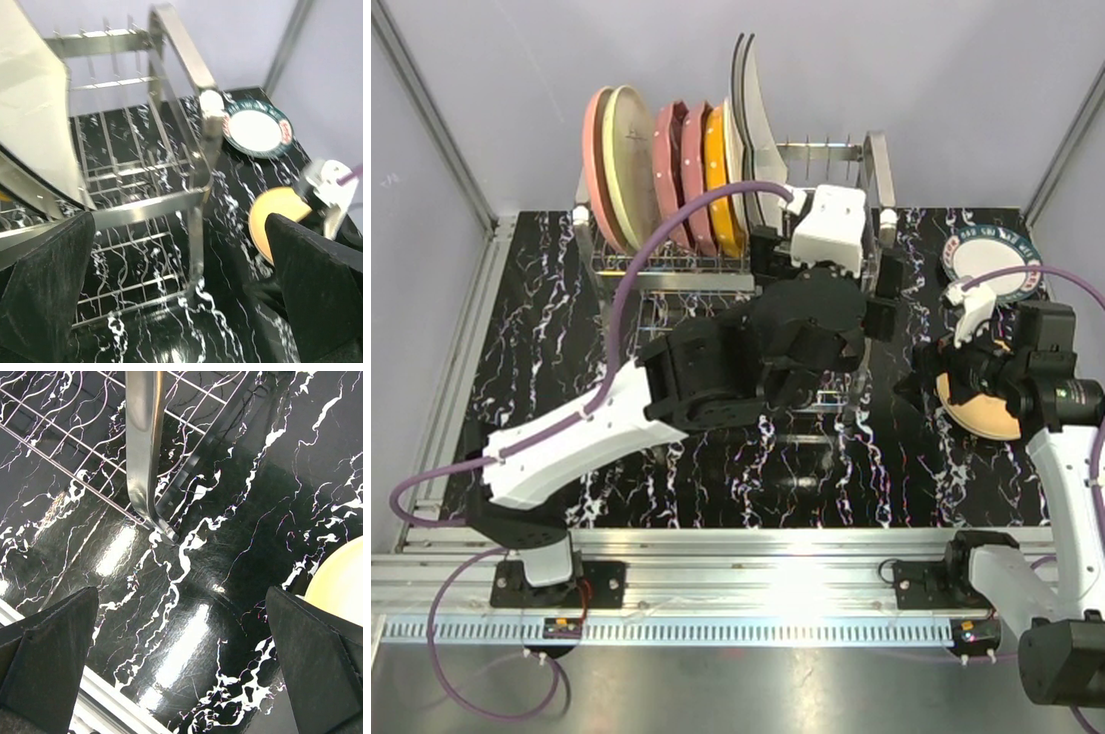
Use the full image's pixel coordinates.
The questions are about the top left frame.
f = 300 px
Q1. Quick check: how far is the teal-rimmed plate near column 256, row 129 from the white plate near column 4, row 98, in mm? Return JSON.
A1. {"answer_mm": 686}

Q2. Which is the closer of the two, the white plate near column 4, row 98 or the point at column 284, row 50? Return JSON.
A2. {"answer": "white plate near column 4, row 98"}

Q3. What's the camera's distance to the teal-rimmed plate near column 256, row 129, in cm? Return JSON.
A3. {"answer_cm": 80.5}

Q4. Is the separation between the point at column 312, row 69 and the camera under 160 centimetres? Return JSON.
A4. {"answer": true}

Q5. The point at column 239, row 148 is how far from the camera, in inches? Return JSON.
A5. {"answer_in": 29.4}

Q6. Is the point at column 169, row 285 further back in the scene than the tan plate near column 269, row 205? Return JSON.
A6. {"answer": false}

